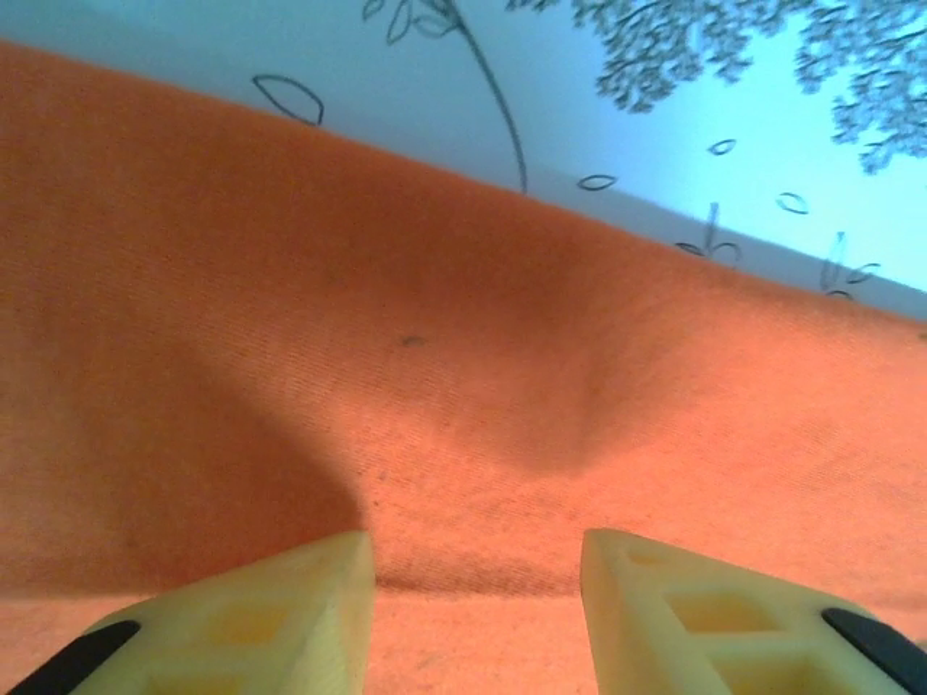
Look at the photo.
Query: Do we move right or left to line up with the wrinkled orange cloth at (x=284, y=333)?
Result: Left, no doubt.
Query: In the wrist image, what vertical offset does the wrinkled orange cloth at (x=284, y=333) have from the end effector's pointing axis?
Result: 0.039 m up relative to the gripper axis.
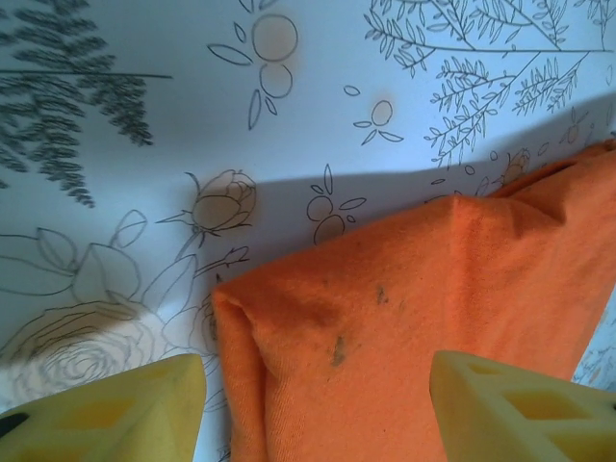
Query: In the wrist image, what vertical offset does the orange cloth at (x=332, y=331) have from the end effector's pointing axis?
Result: 0.004 m up relative to the gripper axis.
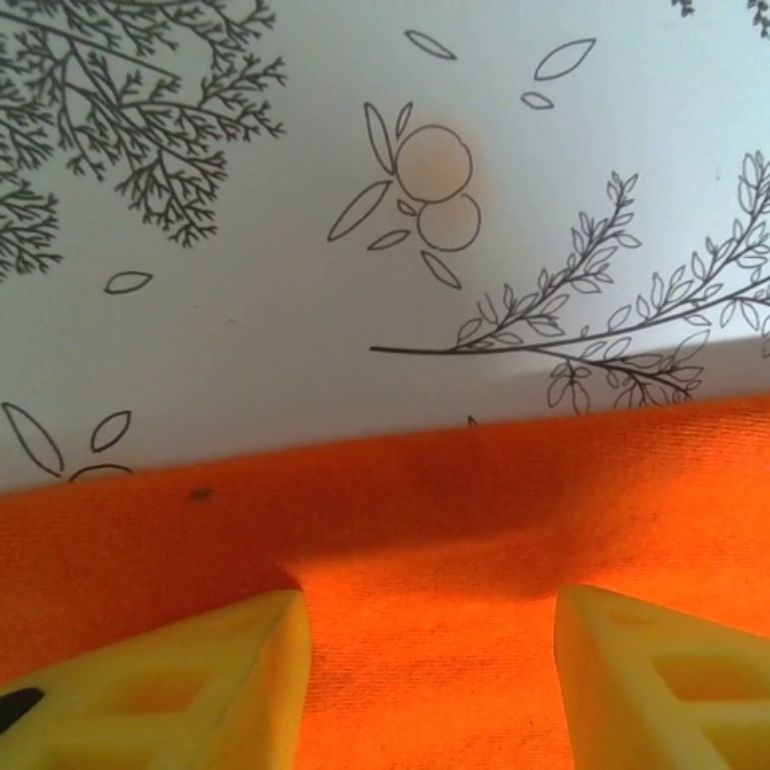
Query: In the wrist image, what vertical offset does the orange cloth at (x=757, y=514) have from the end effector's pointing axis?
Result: 0.006 m up relative to the gripper axis.
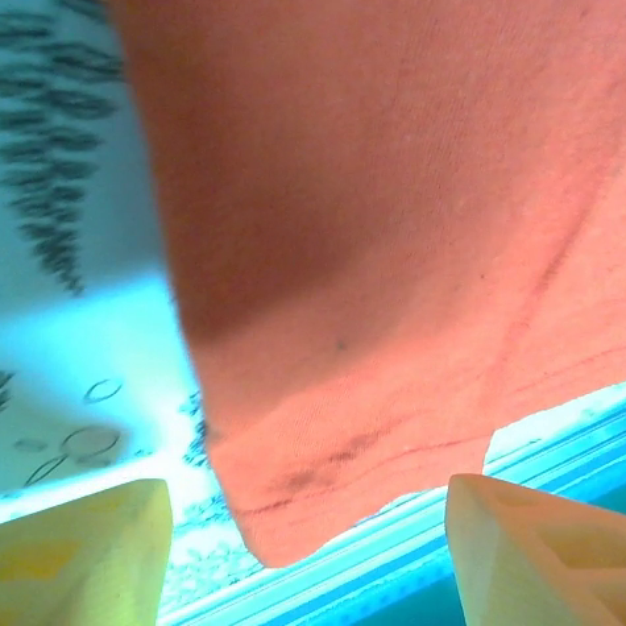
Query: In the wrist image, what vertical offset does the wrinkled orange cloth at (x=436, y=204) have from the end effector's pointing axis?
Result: 0.052 m up relative to the gripper axis.
